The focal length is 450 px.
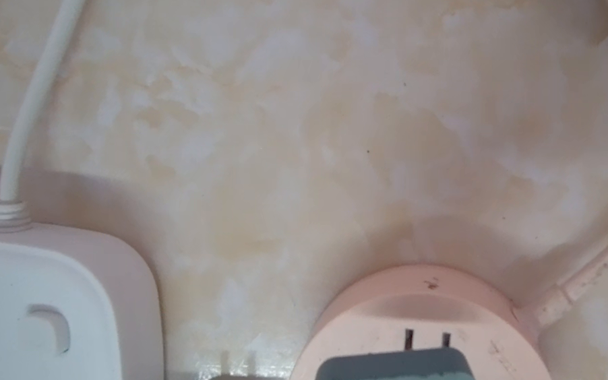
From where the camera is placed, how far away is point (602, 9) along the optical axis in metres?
0.14

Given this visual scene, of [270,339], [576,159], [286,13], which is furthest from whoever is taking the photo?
[270,339]

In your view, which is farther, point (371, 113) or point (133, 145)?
point (133, 145)

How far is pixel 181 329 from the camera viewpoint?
0.20 metres

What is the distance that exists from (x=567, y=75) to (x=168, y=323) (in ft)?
0.60

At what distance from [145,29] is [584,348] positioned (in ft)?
0.67

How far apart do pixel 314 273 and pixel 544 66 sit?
0.11 metres

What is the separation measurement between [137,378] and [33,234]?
0.207ft

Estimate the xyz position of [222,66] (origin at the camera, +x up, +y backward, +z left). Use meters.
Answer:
(0.042, -0.183, 0.028)

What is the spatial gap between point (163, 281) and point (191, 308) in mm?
15

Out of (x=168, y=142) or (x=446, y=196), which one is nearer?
(x=446, y=196)

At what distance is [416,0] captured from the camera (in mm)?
160

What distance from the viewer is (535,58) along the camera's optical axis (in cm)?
15.1

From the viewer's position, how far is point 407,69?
164 millimetres

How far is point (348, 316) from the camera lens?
0.15 m

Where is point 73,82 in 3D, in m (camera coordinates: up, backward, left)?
(0.037, -0.200, 0.085)

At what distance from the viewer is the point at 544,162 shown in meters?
0.15

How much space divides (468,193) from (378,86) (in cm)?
5.0

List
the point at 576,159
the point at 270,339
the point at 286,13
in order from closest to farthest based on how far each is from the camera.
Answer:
1. the point at 576,159
2. the point at 286,13
3. the point at 270,339

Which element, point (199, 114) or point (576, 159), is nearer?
point (576, 159)

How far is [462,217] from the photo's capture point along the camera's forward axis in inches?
6.48

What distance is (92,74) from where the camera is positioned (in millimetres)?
198

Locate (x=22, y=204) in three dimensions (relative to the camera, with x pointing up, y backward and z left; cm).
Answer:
(-0.6, -19.6, 10.1)
